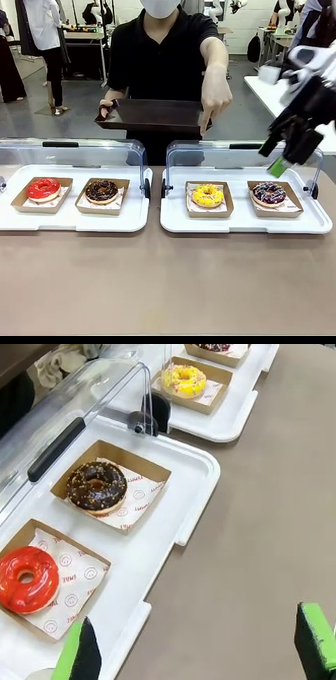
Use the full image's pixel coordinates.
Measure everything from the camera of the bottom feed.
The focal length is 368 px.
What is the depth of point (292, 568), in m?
0.58
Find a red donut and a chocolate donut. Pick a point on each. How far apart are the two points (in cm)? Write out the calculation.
Red donut: at (25, 577), depth ≈ 47.4 cm
Chocolate donut: at (95, 485), depth ≈ 57.7 cm
Gap across the image ≈ 15.5 cm
Depth gap = 57.7 - 47.4 = 10.3 cm
Total distance = √(gap across the image² + depth gap²) = √(15.5² + 10.3²) = 18.6 cm
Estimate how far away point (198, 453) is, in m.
0.66
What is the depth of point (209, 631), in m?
0.49
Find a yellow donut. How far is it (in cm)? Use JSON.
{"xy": [184, 378], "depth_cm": 80.2}
